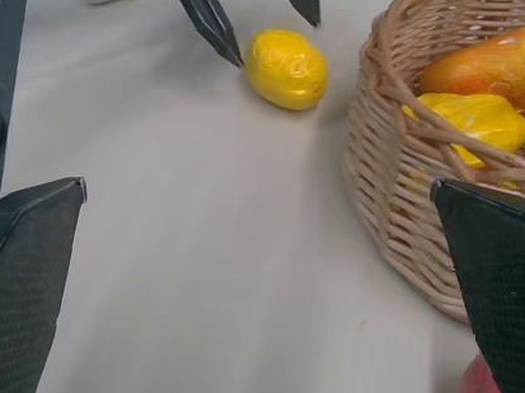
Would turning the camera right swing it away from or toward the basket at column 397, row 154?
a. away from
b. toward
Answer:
b
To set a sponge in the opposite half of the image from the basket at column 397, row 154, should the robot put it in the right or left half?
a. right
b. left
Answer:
b
